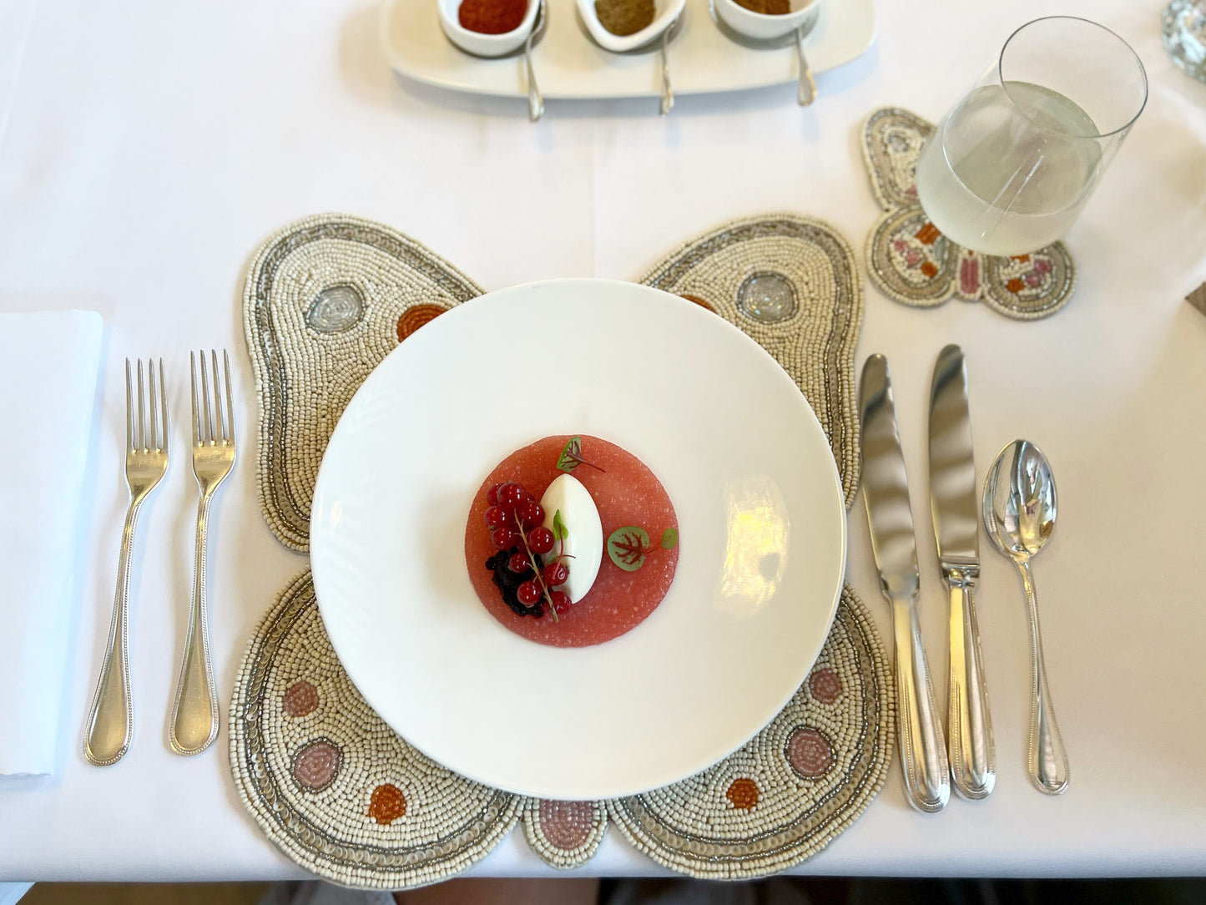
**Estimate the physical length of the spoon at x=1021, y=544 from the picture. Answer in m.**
0.189 m

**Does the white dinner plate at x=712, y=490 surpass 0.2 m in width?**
yes

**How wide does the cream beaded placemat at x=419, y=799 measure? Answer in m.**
0.344 m

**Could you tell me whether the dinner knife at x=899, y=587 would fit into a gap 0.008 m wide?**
no

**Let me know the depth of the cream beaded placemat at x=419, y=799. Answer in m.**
0.456 m

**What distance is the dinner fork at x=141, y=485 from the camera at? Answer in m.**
0.509 m

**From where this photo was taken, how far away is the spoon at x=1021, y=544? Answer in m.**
0.494 m

